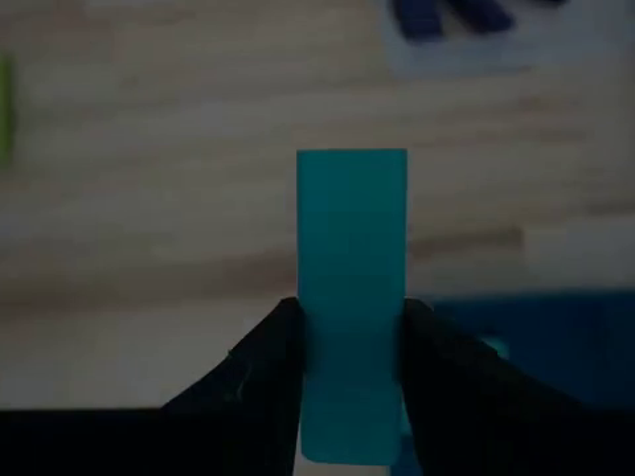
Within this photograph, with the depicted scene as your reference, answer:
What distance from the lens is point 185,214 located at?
12.17 inches

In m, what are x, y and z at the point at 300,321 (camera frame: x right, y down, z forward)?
(-0.004, 0.019, 0.098)

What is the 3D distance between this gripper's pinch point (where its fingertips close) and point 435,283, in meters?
0.215

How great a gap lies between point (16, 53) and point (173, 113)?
0.125m

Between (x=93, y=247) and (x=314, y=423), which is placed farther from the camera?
(x=93, y=247)

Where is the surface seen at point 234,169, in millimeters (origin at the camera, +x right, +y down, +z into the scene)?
(-60, -49, 310)

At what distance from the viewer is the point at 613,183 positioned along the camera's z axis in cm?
31.2

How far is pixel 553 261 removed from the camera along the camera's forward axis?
0.310m

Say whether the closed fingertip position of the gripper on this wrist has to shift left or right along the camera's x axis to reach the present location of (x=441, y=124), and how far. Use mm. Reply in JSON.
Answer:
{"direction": "right", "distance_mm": 80}

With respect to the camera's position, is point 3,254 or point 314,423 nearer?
point 314,423

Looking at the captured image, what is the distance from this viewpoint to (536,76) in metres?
0.313

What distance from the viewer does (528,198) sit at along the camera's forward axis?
0.311 metres

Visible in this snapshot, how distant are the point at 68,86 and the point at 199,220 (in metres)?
0.138

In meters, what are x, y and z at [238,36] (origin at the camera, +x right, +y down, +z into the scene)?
(-0.058, -0.147, 0.313)

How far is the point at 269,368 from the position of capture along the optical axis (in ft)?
0.224

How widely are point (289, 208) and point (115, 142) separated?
135 mm

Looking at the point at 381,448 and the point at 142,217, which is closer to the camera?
the point at 381,448

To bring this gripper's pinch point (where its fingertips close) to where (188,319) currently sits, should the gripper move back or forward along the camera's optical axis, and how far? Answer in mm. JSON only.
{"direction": "forward", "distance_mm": 198}

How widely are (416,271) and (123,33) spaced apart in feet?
0.902

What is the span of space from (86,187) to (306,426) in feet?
0.912

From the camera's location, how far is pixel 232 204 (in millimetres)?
310

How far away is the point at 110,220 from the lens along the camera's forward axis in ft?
1.012

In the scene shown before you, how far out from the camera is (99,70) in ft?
1.020

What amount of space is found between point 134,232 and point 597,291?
13.22 inches

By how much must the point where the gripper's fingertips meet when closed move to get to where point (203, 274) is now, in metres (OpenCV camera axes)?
(-0.091, 0.007, 0.199)
